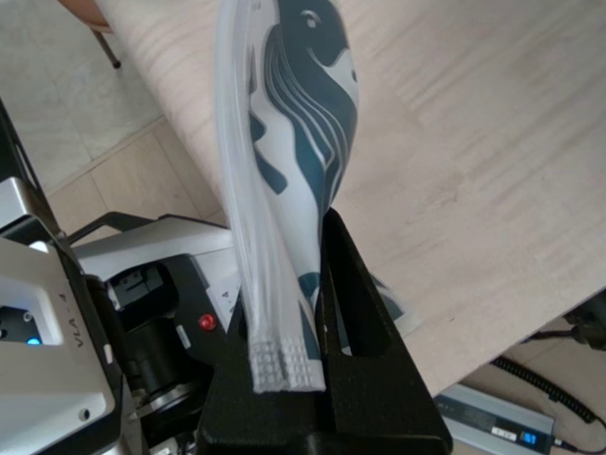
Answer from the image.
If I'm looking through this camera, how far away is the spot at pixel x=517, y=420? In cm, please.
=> 88.9 cm
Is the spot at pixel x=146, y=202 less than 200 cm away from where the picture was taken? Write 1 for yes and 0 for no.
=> 1
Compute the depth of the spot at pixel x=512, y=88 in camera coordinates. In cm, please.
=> 29.0 cm
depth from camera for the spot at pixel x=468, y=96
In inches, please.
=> 11.5 in
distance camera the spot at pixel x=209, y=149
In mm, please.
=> 304 mm
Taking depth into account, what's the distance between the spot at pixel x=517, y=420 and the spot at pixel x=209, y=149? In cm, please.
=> 84.8 cm
